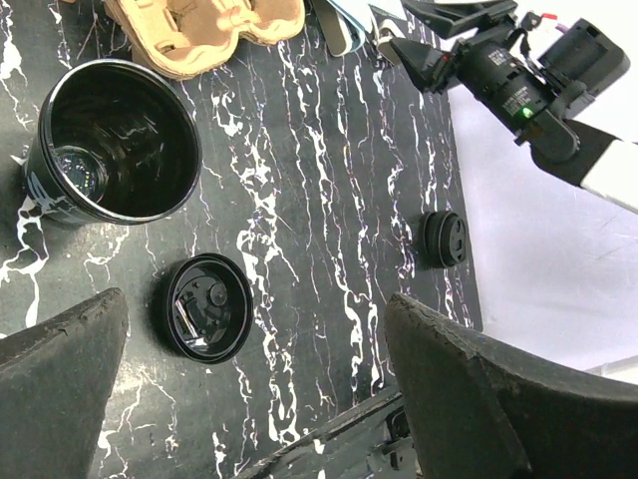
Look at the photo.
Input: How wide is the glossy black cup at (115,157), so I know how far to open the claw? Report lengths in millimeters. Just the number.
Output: 90
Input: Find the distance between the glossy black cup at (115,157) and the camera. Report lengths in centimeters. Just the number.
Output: 30.0
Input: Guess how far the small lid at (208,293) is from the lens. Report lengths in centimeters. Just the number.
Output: 37.3
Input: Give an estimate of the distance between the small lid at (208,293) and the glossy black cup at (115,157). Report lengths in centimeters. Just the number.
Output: 13.9
